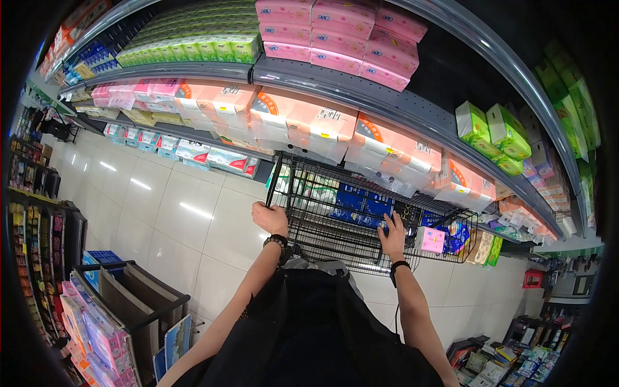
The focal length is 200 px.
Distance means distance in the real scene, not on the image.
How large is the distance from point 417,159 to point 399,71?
256 millimetres

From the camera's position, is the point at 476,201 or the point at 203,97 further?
the point at 476,201

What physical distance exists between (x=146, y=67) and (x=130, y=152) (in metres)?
1.67

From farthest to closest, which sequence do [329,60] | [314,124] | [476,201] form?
[476,201] → [314,124] → [329,60]

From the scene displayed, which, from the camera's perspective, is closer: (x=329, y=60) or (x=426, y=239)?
(x=329, y=60)

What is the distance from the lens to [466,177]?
20.01 inches

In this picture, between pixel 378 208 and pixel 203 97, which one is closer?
pixel 203 97

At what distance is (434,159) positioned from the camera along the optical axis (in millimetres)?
503

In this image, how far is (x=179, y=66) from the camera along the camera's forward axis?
41.0 centimetres

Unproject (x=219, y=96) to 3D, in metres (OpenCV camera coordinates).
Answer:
(-0.257, -0.279, 0.493)

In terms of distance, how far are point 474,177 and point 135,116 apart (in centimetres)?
185.3

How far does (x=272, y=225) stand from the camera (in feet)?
2.02

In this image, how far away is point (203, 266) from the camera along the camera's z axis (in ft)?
4.82

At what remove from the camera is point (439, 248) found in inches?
26.42

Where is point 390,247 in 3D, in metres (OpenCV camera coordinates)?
(0.298, 0.197, 0.644)

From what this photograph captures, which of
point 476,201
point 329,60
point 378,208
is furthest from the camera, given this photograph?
point 378,208

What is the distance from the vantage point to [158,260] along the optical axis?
1463mm

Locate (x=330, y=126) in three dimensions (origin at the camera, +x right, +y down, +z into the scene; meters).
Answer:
(0.060, -0.169, 0.495)

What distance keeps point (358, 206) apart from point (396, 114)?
3.016 feet

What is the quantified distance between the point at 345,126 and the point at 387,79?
17.1 centimetres

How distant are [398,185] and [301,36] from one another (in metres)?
0.54

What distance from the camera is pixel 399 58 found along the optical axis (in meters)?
0.31

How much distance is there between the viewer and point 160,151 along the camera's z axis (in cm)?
139.8
